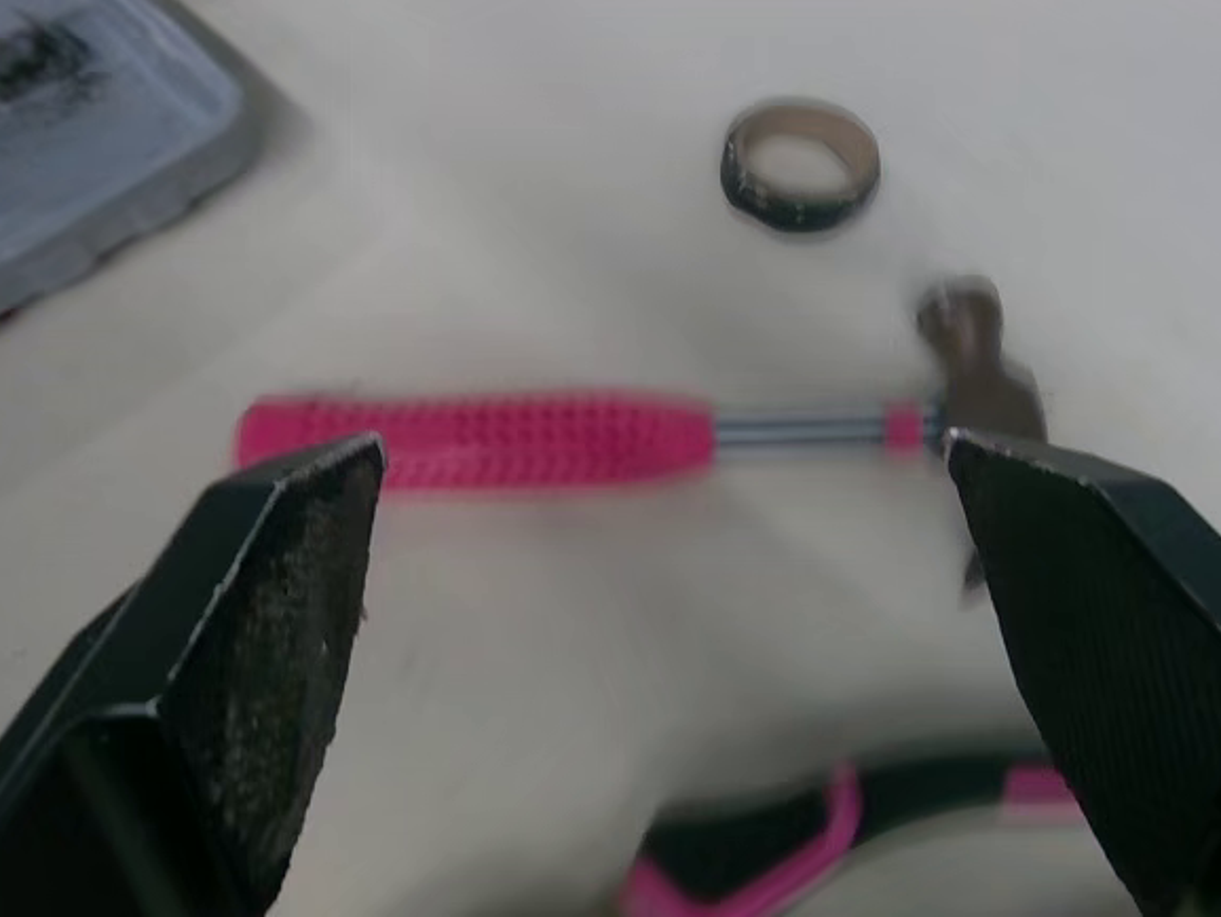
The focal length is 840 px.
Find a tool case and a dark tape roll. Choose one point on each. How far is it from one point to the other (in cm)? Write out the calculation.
Tool case: pixel (70, 119), depth ≈ 20.9 cm
Dark tape roll: pixel (789, 210), depth ≈ 21.3 cm
Offset across the image ≈ 18.3 cm
Depth offset = 21.3 - 20.9 = 0.4 cm
Distance = √(offset across the image² + depth offset²) = √(18.3² + 0.4²) = 18.3 cm
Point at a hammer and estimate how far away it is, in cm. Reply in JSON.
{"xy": [577, 436], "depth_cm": 17.0}
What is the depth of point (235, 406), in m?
0.183
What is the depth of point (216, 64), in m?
0.211
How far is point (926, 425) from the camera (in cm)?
18.2
